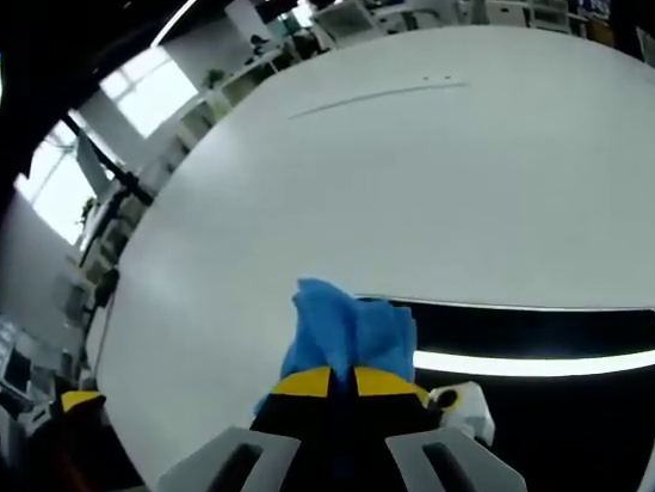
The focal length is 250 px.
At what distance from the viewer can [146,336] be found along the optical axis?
246 mm

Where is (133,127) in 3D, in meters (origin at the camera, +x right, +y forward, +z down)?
(-3.501, 3.142, -2.188)

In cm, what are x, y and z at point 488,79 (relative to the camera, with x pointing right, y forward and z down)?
(22.8, 24.5, -24.1)

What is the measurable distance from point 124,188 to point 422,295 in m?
0.921

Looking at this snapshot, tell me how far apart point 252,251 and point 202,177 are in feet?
1.018

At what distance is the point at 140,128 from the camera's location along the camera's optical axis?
3259 mm

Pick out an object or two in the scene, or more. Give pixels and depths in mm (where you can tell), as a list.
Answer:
- mirror [555,380]
- cloth [345,333]: 114 mm
- table [473,166]: 176 mm

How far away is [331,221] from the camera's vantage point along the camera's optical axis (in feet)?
0.686

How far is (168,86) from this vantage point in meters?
3.412

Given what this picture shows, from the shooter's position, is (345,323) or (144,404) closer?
(345,323)

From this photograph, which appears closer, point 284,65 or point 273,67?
point 273,67

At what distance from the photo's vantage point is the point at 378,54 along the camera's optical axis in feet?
1.586

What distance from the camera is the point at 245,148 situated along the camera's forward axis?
0.416 meters

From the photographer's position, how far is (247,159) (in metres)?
0.376

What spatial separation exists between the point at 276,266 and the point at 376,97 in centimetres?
28.7

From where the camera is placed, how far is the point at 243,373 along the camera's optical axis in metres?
0.161

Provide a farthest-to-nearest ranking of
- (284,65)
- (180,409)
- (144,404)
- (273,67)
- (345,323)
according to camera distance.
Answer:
(284,65), (273,67), (144,404), (180,409), (345,323)
